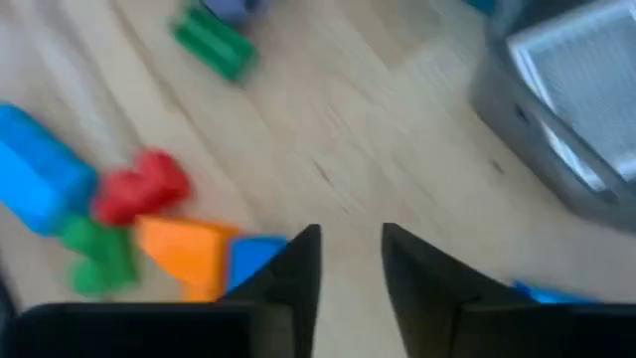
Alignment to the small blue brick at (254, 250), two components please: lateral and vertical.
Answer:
Left 5.2 centimeters, then down 5.6 centimeters.
